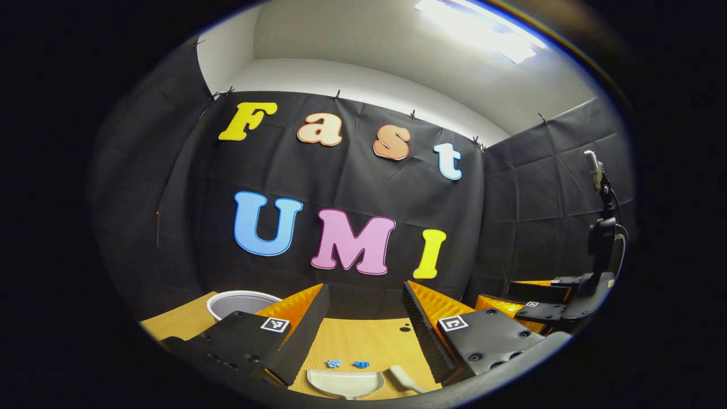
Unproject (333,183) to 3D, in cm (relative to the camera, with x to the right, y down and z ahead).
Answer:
(-15.4, -12.5, 80.9)

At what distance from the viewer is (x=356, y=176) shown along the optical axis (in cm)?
84.2

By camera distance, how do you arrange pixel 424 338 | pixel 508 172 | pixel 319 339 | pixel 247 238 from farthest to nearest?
pixel 508 172 > pixel 247 238 > pixel 319 339 > pixel 424 338

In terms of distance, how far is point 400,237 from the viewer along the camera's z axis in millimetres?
826

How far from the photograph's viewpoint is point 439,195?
0.936 m

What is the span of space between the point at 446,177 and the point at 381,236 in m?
0.550

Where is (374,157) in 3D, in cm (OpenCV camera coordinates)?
(3.3, -29.4, 90.7)

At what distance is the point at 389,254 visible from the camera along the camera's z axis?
0.795 metres

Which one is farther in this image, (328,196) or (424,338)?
(328,196)

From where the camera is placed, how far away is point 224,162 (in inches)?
26.04

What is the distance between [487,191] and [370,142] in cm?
83.1

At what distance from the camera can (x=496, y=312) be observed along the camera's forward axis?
6.3cm

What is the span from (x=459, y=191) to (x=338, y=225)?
28.75 inches

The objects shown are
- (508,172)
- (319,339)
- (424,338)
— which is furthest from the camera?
(508,172)

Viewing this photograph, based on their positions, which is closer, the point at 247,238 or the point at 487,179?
the point at 247,238

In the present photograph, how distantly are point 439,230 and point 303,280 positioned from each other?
0.709 meters

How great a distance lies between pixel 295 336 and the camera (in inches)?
2.51

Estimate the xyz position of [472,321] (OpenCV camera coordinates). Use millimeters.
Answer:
(51, 62, 61)

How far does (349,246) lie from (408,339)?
495 millimetres

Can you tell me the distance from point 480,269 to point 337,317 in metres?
0.825

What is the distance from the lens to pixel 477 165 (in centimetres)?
109.8

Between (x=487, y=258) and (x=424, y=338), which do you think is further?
(x=487, y=258)

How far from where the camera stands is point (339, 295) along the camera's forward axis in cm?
69.8
